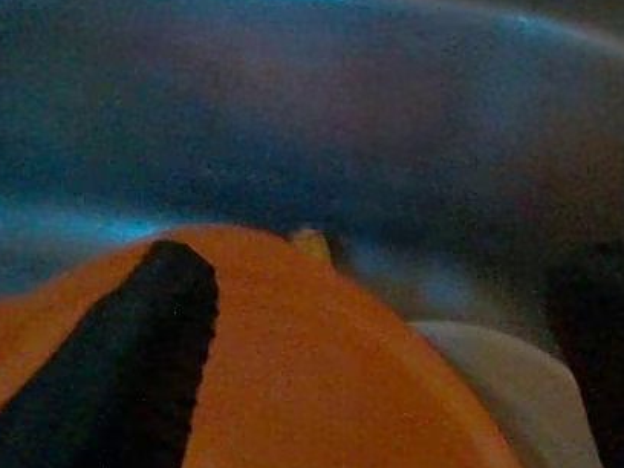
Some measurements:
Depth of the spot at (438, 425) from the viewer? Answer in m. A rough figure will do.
The spot at (438, 425) sits about 0.24 metres away.
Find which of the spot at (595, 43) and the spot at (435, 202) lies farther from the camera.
The spot at (435, 202) is the farther one.
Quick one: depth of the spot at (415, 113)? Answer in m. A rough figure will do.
Estimated at 0.30 metres.
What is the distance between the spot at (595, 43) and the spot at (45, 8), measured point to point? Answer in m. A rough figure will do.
0.26 metres or so.
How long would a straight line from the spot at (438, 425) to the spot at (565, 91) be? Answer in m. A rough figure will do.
Approximately 0.16 metres.
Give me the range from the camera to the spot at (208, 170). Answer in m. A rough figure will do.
Close to 0.35 metres.
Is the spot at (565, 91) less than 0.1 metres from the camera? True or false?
false
